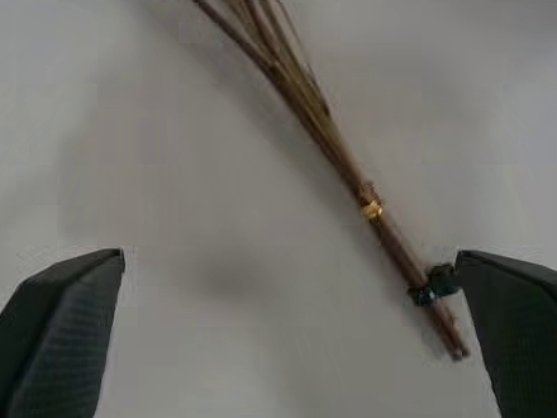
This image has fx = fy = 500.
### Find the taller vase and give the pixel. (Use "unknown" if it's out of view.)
unknown

### Where in the image do you see the thin-stemmed bouquet, and how far from the camera (in cm)? (Use "unknown" if it's out of view.)
(x=298, y=99), 15.2 centimeters

### Find the distance between the spot at (x=280, y=4) and the camera.
15.6 centimeters

### Does the spot at (x=196, y=166) lie beyond 9 centimeters of the camera? Yes or no?
Yes

